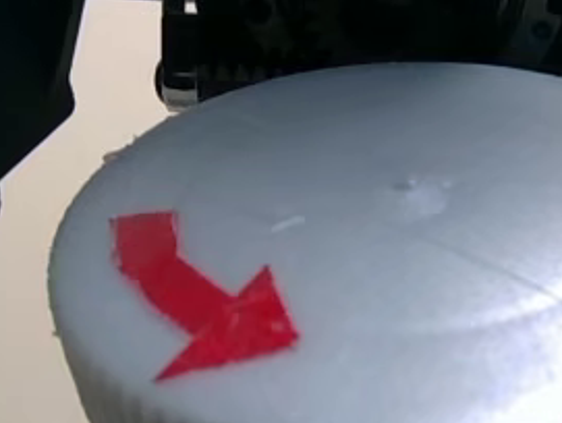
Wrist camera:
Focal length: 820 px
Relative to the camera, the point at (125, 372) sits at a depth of 5.9 centimeters.
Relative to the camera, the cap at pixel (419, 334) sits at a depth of 5.8 centimeters.
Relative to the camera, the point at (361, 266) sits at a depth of 6.5 centimeters.
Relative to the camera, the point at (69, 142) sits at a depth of 53.2 centimeters.
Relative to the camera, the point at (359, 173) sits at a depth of 7.5 centimeters.
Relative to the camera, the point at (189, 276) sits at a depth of 6.6 centimeters.
